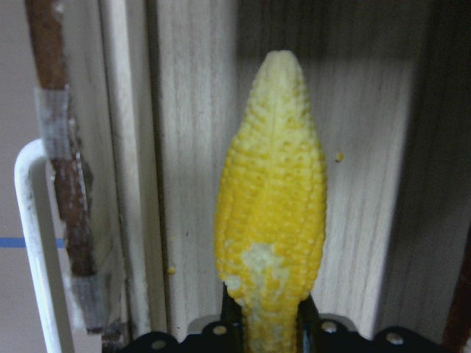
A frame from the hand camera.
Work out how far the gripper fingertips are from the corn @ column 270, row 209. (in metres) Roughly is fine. 0.06
